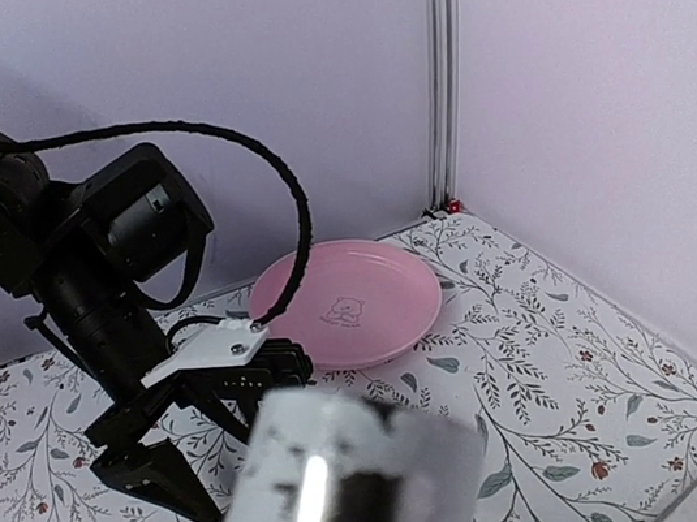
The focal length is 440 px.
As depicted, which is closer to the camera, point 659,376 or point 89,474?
point 89,474

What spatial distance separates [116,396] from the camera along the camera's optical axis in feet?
0.793

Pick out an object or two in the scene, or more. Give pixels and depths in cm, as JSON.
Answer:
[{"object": "large pink plate", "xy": [347, 302], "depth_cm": 47.6}]

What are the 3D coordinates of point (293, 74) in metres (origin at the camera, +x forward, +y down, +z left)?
(0.492, -0.221, 0.064)

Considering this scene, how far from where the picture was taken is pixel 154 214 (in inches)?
9.37

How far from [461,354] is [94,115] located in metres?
0.451

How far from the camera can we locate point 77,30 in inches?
13.74

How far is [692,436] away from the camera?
0.950 feet

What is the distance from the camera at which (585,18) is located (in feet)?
1.200

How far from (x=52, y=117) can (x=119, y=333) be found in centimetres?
29.5

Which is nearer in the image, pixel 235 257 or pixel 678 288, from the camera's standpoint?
pixel 678 288

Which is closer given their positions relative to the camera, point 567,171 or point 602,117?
point 602,117

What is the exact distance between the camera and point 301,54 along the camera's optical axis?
19.05 inches

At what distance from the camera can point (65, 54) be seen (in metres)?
0.354

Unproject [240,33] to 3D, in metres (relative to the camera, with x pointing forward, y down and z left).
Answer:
(0.438, -0.252, 0.119)

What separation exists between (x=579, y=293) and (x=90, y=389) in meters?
0.539

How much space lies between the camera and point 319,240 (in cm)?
62.3

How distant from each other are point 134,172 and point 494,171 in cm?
48.1
